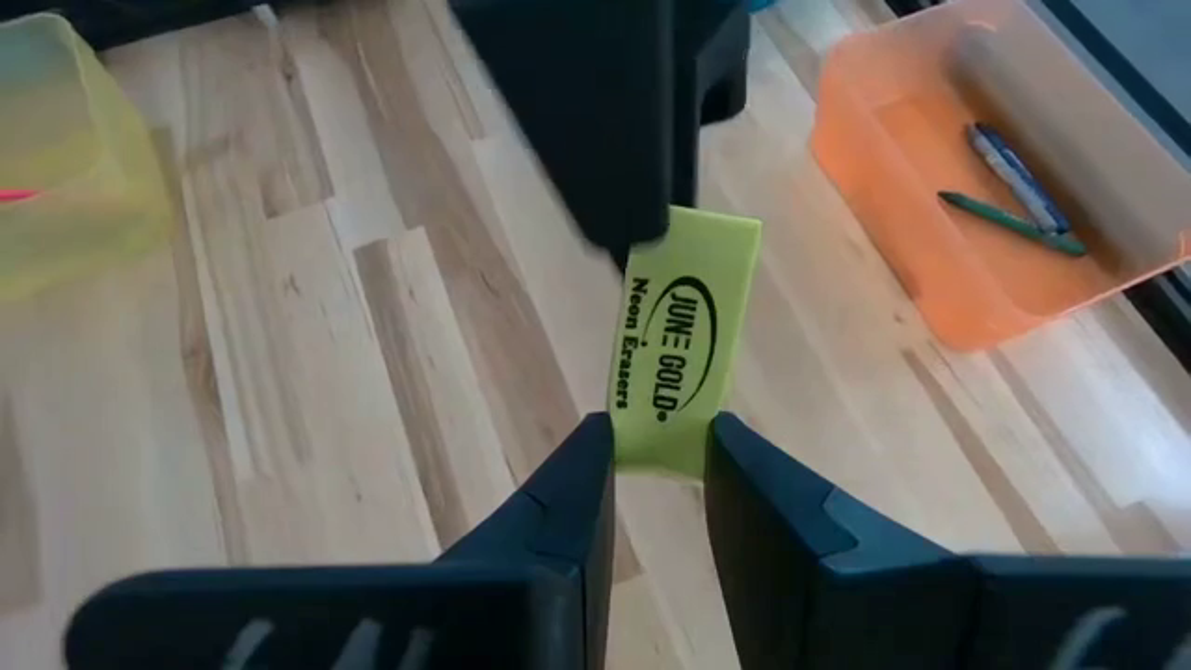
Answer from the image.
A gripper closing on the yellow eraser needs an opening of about 0.8 in.
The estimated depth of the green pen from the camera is 13.9 in.
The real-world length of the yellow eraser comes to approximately 1.8 in.
